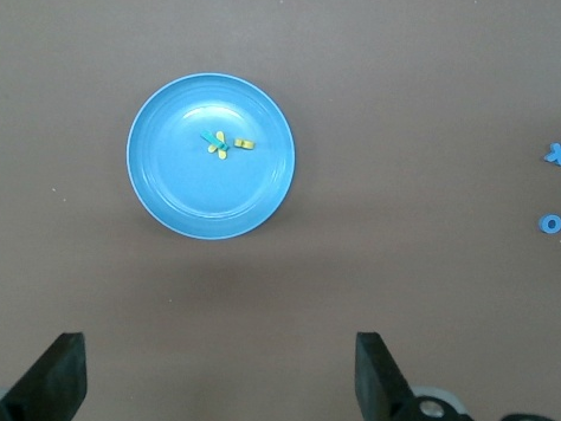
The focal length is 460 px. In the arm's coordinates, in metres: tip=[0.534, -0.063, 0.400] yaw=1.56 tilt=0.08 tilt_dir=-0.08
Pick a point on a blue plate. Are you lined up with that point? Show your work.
Blue plate: pixel (206, 196)
Going straight down, the gripper lands at: (244, 167)
Error right in the image ≈ -0.048 m
Error up in the image ≈ -0.036 m
Image right, in the arm's axes = (cos(yaw), sin(yaw)) = (cos(1.56), sin(1.56)) = (0.011, 1.000)
Image up, in the arm's axes = (-sin(yaw), cos(yaw)) = (-1.000, 0.011)
Move = error right × image right + error up × image up = -0.048 × (0.011, 1.000) + (-0.036) × (-1.000, 0.011) = (0.035, -0.048) m
New position = tip + move = (0.534, -0.063) + (0.035, -0.048) = (0.569, -0.111) m
Length of the move = √(0.035² + (-0.048)²) = 0.059 m
Lined up (within 0.02 m)? 0.059 ≥ 0.02, so no
